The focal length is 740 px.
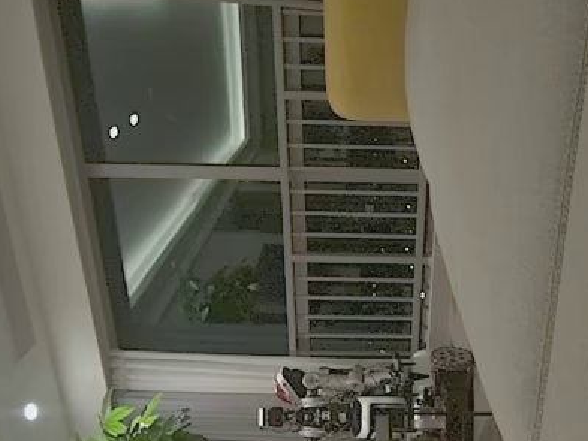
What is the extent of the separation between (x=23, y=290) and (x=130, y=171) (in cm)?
89.2

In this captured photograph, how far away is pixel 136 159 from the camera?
451.2 centimetres

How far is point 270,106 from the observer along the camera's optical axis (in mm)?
4308

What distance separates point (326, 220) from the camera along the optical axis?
14.414 feet

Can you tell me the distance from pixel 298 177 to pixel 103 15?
127.4 cm

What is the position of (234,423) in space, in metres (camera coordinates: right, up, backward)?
(-0.359, -1.169, -4.224)

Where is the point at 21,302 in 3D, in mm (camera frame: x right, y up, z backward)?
(-1454, -458, -4179)

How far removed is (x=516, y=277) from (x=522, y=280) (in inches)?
0.46

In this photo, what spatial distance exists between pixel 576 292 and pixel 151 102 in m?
4.194

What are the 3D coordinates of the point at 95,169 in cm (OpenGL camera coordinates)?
(-110.1, 25.6, -449.8)

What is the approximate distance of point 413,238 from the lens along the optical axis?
14.272 ft

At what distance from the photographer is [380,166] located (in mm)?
4283

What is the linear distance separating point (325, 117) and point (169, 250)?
1.209m

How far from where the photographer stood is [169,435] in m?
3.878

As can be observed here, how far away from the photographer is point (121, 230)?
4.580 m

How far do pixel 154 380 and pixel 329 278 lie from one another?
1229 millimetres

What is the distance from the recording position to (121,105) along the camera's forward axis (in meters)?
4.440

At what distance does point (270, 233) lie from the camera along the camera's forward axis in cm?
448.0
